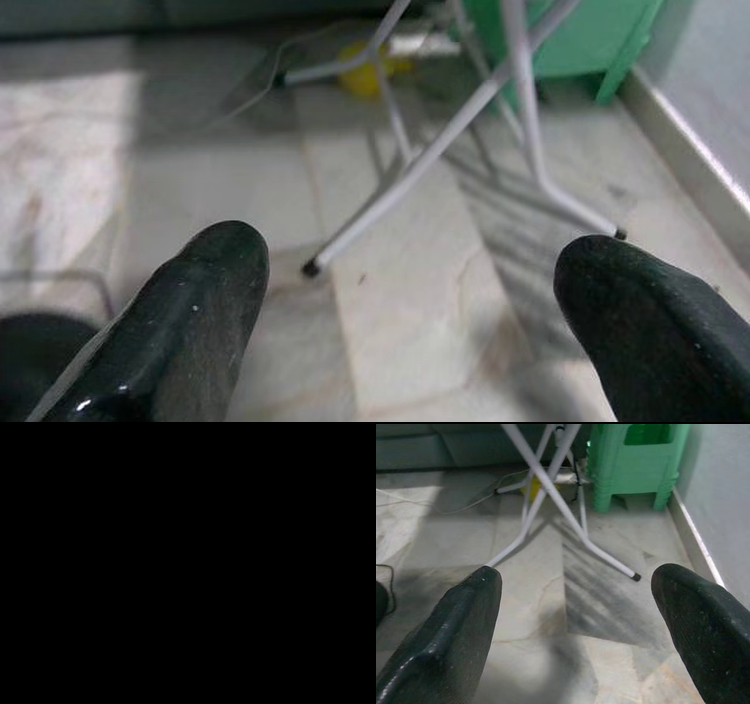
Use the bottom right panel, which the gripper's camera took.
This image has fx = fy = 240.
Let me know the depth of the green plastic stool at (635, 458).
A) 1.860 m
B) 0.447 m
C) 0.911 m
C
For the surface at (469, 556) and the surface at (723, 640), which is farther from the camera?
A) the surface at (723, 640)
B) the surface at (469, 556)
B
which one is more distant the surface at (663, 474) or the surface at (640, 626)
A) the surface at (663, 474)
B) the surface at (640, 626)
A
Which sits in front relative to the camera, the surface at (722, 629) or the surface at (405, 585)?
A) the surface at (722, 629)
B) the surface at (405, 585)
A
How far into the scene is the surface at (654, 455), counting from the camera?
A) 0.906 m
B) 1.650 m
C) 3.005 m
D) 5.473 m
A
